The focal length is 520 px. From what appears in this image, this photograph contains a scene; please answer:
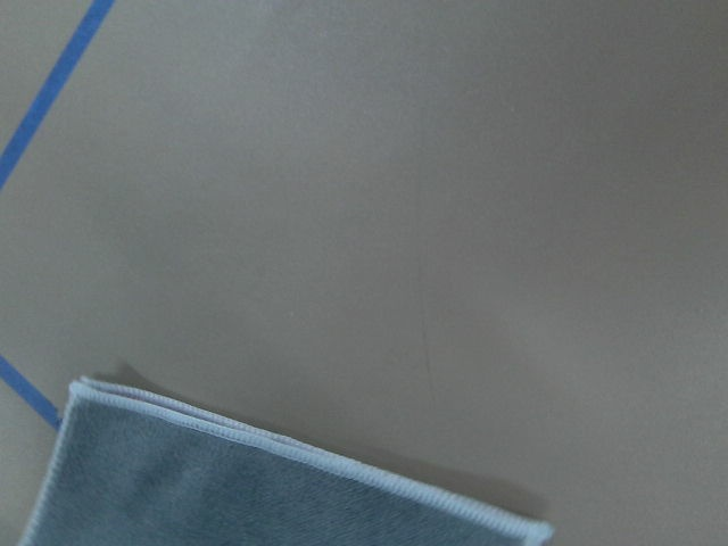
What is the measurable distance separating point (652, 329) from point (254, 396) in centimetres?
18.7

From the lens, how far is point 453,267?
0.24 meters

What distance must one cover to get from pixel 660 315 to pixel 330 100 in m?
0.18

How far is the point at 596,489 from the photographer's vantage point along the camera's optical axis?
0.774 ft

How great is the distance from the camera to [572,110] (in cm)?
22.8

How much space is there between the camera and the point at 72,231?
0.27 m

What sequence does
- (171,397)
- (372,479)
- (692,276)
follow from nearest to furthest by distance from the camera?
(692,276), (372,479), (171,397)

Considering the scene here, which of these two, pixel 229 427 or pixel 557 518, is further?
pixel 229 427

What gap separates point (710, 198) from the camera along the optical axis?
0.22 m

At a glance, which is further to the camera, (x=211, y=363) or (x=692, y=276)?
(x=211, y=363)

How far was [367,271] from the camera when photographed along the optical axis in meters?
0.25

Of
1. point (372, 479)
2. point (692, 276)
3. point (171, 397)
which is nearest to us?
point (692, 276)

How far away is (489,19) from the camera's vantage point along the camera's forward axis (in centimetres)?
23.1

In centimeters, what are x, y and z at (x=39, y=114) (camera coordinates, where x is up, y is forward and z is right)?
(8.2, 27.4, -17.0)

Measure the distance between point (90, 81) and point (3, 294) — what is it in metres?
0.12

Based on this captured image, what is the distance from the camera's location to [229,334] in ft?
0.86

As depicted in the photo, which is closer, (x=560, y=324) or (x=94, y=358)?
(x=560, y=324)

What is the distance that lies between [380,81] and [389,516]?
202 mm

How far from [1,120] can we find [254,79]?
143mm

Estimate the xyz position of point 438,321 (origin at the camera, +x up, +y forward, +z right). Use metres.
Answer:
(-0.023, 0.244, 0.035)

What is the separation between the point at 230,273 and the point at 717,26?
0.788ft

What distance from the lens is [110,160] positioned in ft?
0.88

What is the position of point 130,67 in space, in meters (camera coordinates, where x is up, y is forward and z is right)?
(0.102, 0.263, -0.118)
